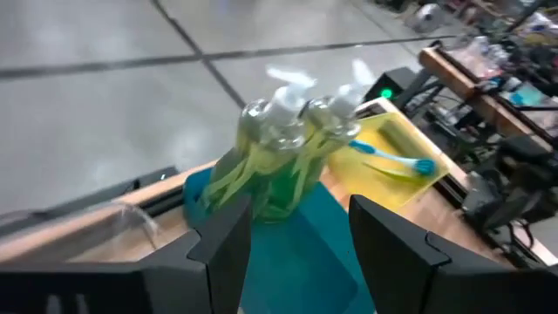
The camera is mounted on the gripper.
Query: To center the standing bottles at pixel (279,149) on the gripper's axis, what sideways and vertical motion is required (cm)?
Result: To line the gripper up with the standing bottles at pixel (279,149) in its own frame, it should move 1.2 cm left and 2.1 cm down.
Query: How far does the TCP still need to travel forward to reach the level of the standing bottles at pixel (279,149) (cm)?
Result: 13.8 cm more.
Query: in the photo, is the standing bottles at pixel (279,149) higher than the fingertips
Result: Yes.
